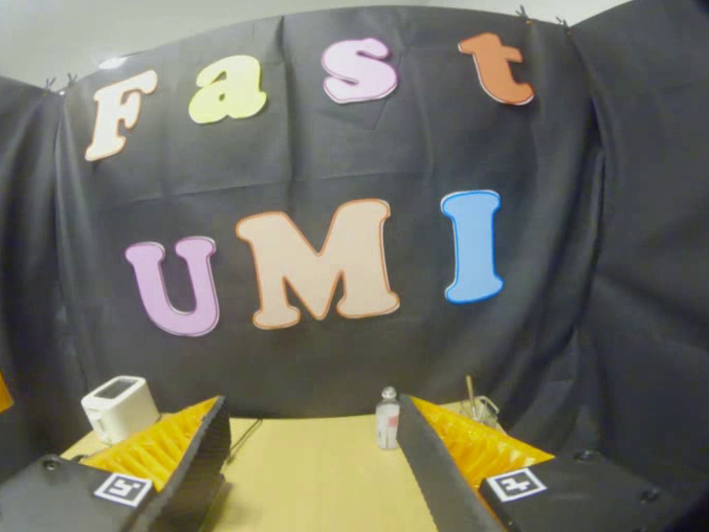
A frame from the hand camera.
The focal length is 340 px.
depth of the spot at <248, 84>
Answer in m. Return JSON. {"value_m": 0.757}
Find the depth of the spot at <377, 148>. Answer in m. Return JSON. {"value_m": 0.794}
Depth to the spot at <457, 150>, please. Answer in m. Return JSON. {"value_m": 0.801}
